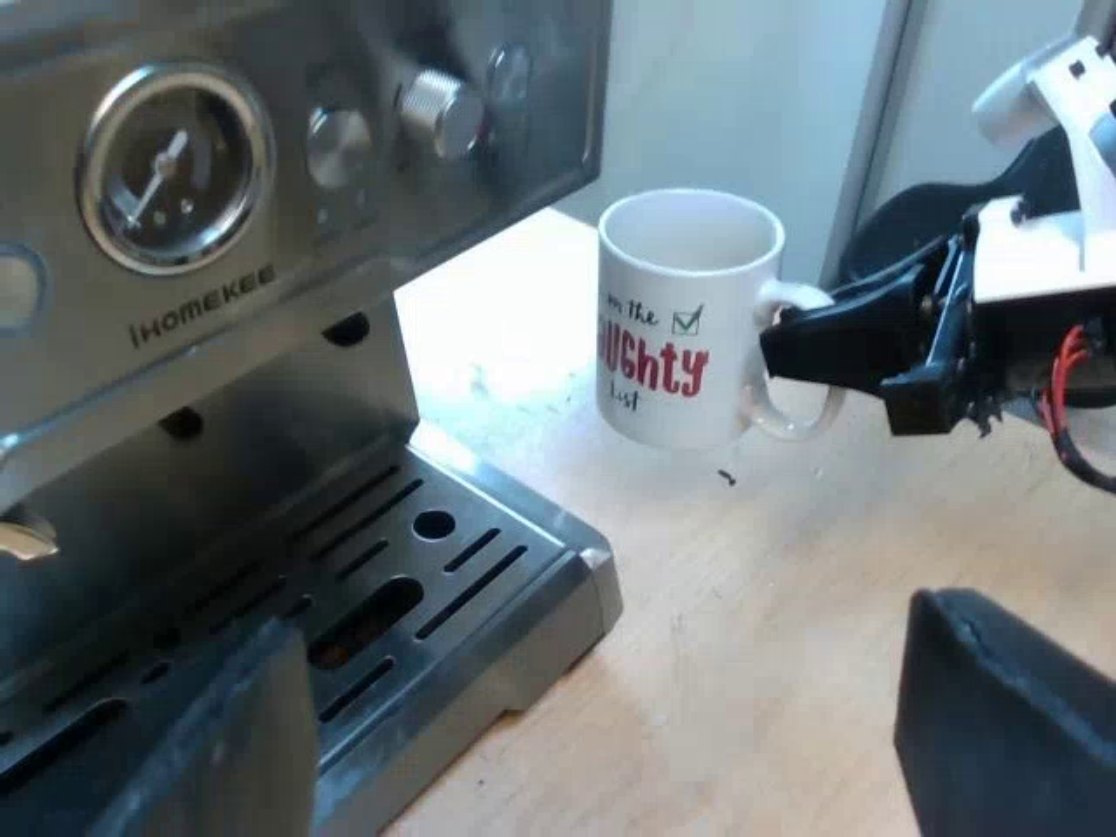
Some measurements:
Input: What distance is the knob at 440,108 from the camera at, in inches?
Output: Approx. 10.5 inches
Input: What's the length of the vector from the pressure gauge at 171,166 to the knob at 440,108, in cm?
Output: Approx. 7.1 centimeters
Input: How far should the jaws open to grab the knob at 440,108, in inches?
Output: Approx. 0.9 inches
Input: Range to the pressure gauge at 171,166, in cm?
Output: Approx. 22.4 centimeters
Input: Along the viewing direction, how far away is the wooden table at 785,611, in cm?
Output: Approx. 51.0 centimeters
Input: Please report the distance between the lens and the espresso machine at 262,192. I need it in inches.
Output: Approx. 9.6 inches
